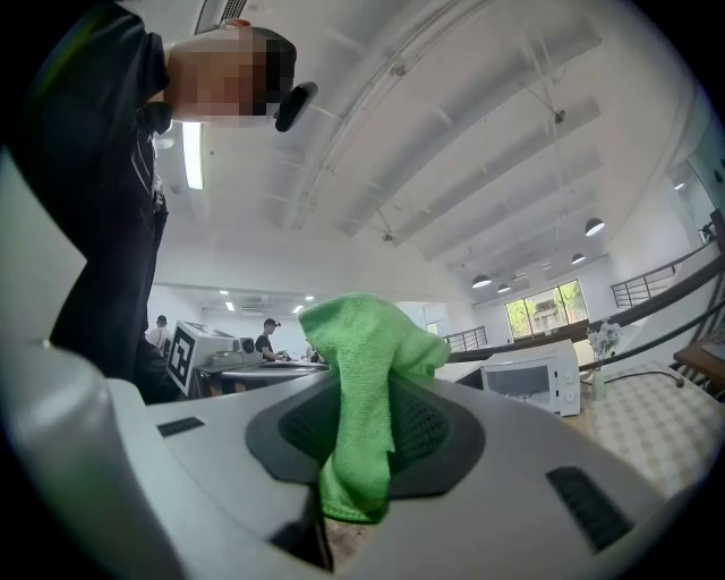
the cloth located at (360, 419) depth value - 8.9 centimeters
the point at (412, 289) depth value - 424.0 centimeters
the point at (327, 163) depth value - 189.8 centimeters
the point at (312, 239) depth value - 319.2 centimeters
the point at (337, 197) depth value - 273.9 centimeters
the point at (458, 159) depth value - 220.8 centimeters
